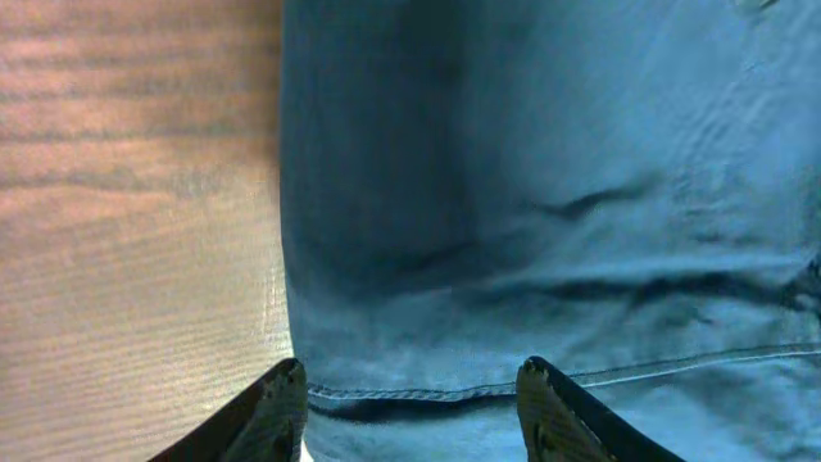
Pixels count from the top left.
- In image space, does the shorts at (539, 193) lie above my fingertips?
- Yes.
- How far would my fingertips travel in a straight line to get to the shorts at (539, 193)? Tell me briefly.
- About 10.1 cm from the shorts at (539, 193).
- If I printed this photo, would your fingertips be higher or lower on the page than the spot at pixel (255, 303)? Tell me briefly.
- The fingertips are lower in the photo.
